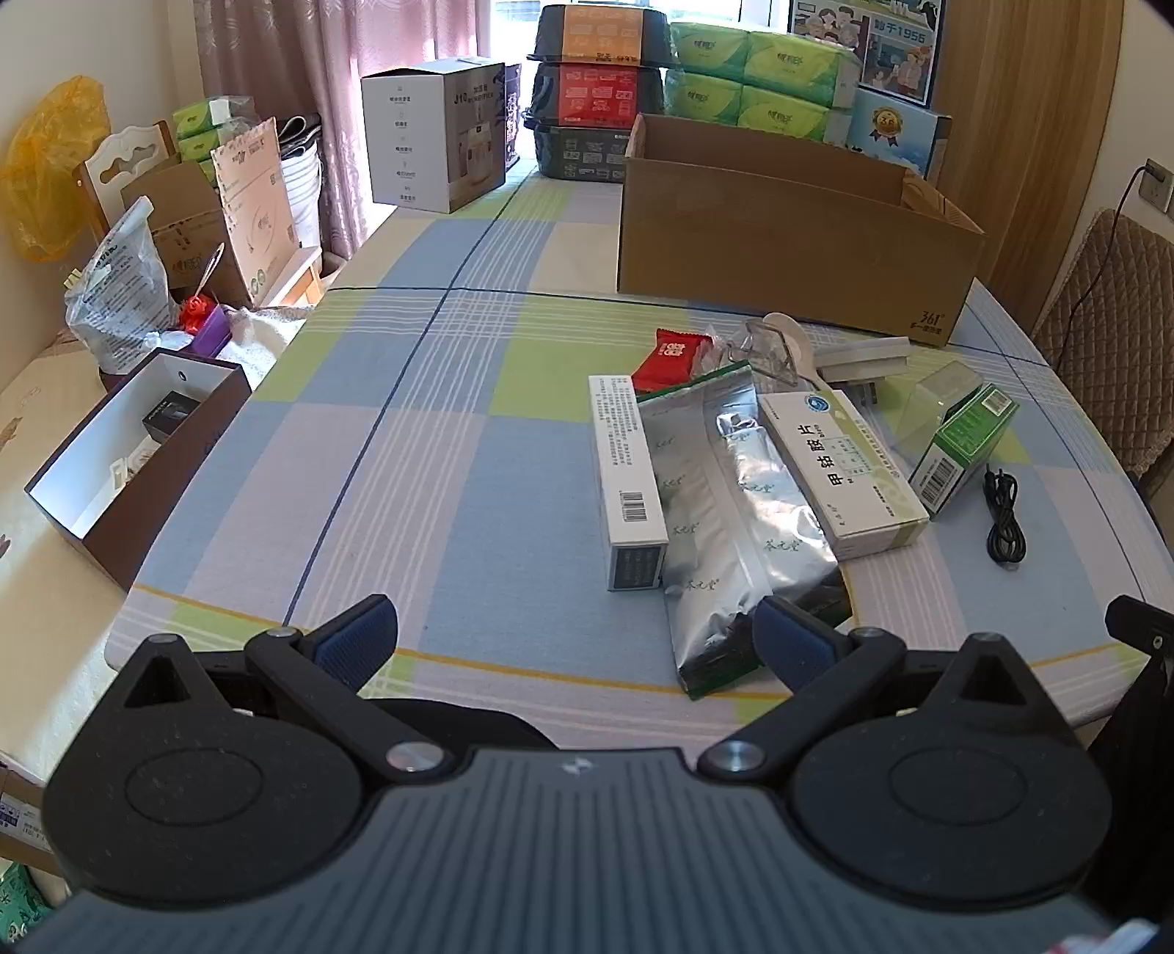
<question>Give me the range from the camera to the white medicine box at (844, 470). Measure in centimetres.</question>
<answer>29.4 centimetres</answer>
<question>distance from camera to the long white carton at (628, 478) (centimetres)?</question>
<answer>26.6 centimetres</answer>
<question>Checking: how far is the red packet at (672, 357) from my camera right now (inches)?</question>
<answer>14.7 inches</answer>
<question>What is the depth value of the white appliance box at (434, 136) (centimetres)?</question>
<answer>53.4 centimetres</answer>
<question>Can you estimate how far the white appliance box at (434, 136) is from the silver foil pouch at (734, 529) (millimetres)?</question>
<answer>557 millimetres</answer>
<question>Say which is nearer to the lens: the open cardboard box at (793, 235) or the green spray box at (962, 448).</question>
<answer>the green spray box</answer>
